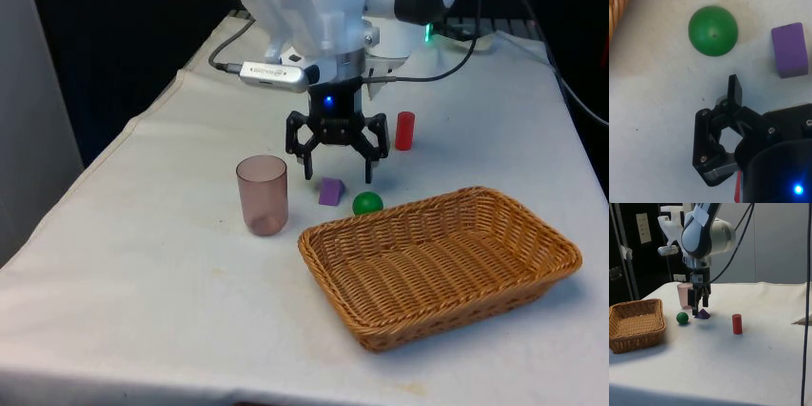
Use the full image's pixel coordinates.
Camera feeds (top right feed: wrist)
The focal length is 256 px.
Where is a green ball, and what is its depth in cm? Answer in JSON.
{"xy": [713, 31], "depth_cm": 21.5}
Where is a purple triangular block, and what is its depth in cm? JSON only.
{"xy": [790, 50], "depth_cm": 23.7}
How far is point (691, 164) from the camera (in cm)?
39.7
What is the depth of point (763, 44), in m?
0.257
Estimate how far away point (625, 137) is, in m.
0.369
